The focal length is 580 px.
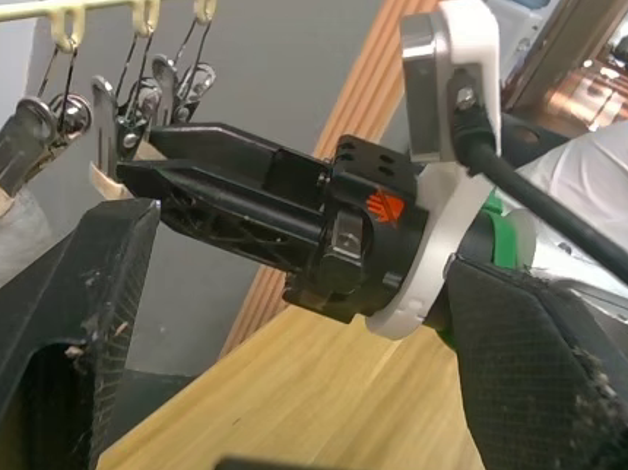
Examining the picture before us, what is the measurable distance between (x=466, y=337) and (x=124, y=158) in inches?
5.02

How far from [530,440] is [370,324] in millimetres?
124

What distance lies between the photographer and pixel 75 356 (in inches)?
2.43

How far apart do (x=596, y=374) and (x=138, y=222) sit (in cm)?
6.4

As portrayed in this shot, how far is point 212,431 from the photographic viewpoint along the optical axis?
389 mm

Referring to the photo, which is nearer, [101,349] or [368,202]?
[101,349]

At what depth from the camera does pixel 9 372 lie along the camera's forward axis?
0.192 feet

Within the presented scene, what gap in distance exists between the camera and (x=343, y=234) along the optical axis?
17.9cm

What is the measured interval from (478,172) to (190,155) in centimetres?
9.9

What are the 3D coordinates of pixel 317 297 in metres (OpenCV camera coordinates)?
(0.001, 0.020, 0.192)

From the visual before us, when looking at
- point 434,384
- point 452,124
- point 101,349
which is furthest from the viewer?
point 434,384

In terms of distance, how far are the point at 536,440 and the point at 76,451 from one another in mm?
58

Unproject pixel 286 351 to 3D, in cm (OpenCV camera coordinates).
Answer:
(-2.3, 9.5, 47.7)

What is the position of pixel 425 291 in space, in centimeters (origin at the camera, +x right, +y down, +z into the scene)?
(3.5, 1.8, 18.8)

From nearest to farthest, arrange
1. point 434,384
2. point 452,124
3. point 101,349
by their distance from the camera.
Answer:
1. point 101,349
2. point 452,124
3. point 434,384

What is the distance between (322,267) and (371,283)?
0.064 feet

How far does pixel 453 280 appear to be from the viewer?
110 mm

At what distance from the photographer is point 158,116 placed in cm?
19.3

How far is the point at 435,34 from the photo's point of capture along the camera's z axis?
151mm

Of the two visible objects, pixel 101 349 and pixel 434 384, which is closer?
pixel 101 349

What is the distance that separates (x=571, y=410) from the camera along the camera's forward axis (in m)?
0.072

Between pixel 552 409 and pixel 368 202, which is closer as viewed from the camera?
pixel 552 409

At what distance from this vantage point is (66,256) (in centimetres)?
7.4
